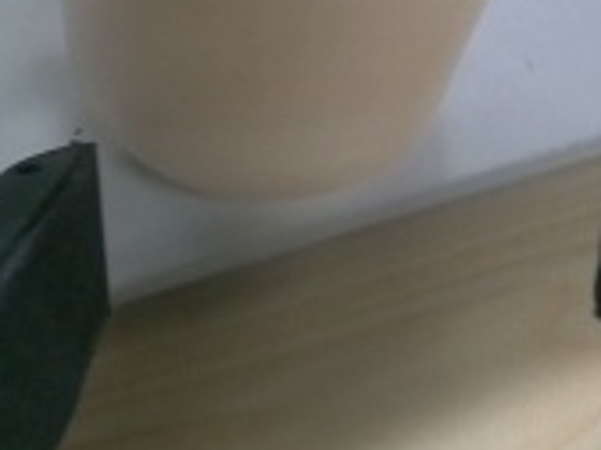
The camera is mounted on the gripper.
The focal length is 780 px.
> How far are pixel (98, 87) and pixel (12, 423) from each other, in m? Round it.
It comes to 0.09 metres.
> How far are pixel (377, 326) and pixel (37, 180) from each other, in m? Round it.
It comes to 0.10 metres.
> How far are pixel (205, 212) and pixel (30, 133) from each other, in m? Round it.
It comes to 0.04 metres.
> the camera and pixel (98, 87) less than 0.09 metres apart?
No
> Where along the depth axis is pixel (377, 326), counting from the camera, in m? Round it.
0.17 metres from the camera.
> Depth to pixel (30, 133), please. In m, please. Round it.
It's 0.17 metres away.
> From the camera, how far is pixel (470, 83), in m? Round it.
It's about 0.19 metres away.
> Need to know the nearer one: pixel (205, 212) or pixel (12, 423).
Pixel (12, 423) is closer.
